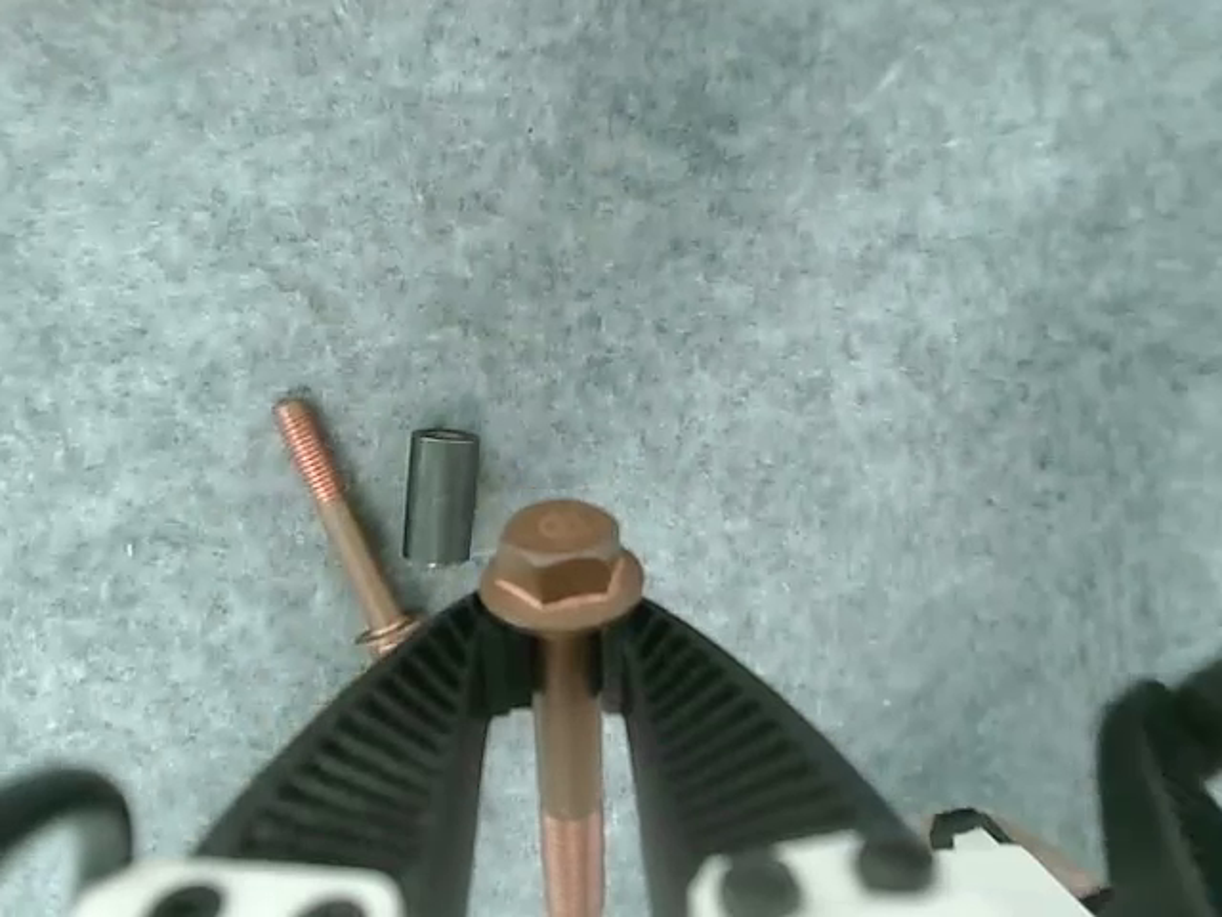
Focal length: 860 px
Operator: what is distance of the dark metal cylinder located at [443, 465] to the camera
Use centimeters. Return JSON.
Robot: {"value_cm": 22.1}
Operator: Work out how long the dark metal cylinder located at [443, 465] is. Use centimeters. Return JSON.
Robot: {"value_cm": 3.5}
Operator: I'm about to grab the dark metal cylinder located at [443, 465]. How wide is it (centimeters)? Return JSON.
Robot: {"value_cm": 1.7}
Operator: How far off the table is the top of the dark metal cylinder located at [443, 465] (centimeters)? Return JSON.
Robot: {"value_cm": 1.6}
